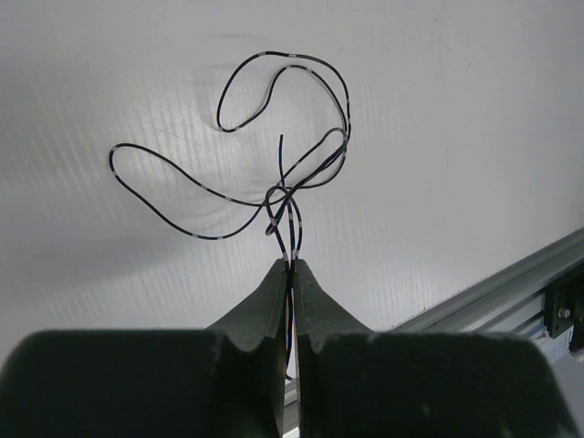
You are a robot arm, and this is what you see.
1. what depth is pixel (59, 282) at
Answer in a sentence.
It's 169 mm away.
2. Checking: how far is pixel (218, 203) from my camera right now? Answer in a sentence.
The camera is 199 mm from pixel (218, 203).
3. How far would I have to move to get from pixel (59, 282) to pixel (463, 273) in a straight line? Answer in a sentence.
The distance is about 306 mm.
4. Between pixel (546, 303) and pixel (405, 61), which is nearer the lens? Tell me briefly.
Pixel (405, 61).
